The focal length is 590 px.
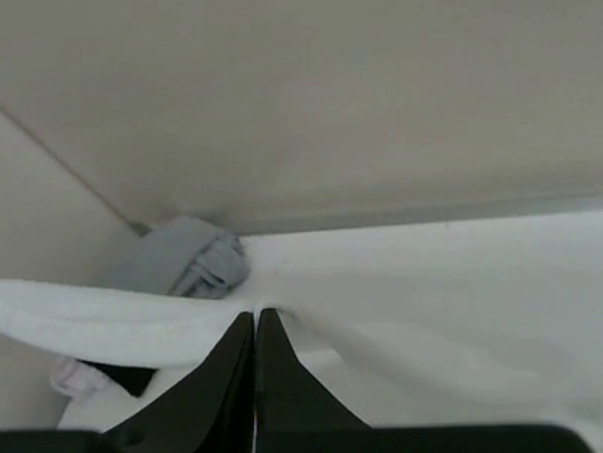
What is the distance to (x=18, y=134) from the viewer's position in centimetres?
86.2

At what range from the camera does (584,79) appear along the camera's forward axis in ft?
1.673

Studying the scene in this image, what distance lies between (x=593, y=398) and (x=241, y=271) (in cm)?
44.7

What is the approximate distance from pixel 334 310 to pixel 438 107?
0.256m

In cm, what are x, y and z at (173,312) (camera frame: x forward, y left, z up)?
(28.5, 6.3, -4.2)

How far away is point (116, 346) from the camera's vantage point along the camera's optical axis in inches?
11.41

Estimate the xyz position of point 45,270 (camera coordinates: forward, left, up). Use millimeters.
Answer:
(886, 391, -67)

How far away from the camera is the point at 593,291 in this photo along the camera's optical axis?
0.552m

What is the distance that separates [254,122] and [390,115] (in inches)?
6.33

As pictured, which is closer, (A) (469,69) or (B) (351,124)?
(A) (469,69)

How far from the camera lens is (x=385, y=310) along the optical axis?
654 mm

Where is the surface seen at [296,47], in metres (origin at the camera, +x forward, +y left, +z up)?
(0.570, 0.005, 0.170)

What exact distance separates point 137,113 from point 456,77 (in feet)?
1.291

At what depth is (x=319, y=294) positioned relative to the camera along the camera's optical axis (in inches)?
28.13

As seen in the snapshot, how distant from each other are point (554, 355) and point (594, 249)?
0.117 m

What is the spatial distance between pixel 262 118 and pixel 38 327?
0.405 metres

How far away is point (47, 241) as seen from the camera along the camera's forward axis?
35.13 inches

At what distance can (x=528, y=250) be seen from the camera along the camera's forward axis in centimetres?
61.1

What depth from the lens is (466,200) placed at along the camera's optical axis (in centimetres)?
68.6

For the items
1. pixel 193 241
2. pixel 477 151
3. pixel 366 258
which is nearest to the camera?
pixel 477 151

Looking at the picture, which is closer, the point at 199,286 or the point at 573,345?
the point at 573,345

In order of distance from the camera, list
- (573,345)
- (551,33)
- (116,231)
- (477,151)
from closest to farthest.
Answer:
(551,33)
(573,345)
(477,151)
(116,231)

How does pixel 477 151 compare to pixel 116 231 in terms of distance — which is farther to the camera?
pixel 116 231
